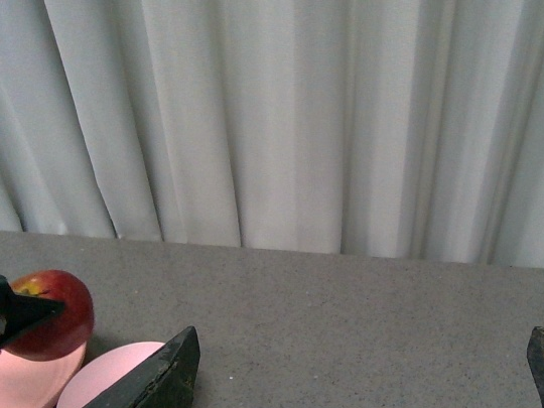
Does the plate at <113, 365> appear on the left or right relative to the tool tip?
Confirmed: left.
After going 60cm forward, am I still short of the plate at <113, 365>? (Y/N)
N
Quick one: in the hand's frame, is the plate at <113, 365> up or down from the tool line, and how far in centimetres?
Moving 25.0cm down aligns it.
